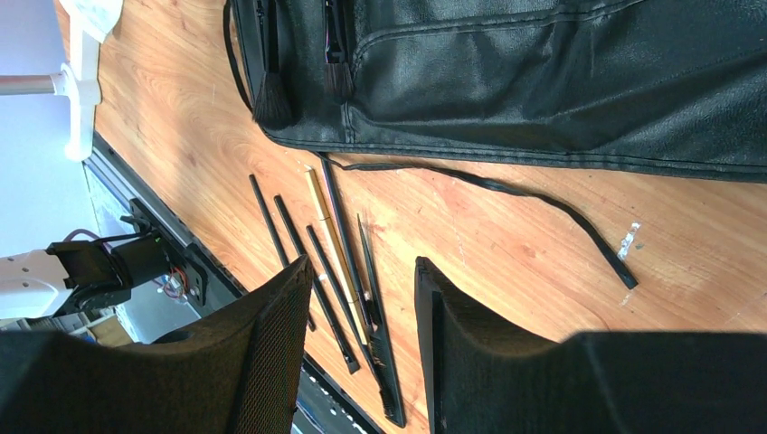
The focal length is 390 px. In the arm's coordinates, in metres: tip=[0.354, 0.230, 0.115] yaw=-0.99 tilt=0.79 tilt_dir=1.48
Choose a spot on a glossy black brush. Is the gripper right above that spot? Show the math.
Glossy black brush: at (350, 357)
Spot straight below the gripper: (479, 194)
Offset right in the image ≈ -0.109 m
Offset up in the image ≈ -0.188 m
Image right, in the arm's axes = (cos(yaw), sin(yaw)) = (cos(-0.99), sin(-0.99)) = (0.549, -0.836)
Image up, in the arm's axes = (-sin(yaw), cos(yaw)) = (0.836, 0.549)
Move = offset right × image right + offset up × image up = -0.109 × (0.549, -0.836) + (-0.188) × (0.836, 0.549) = (-0.217, -0.012) m
Goal = tip + move = (0.354, 0.230) + (-0.217, -0.012) = (0.137, 0.218) m
Length of the move = √((-0.217)² + (-0.012)²) = 0.217 m
Lined up (within 0.02 m)? 0.217 ≥ 0.02, so no
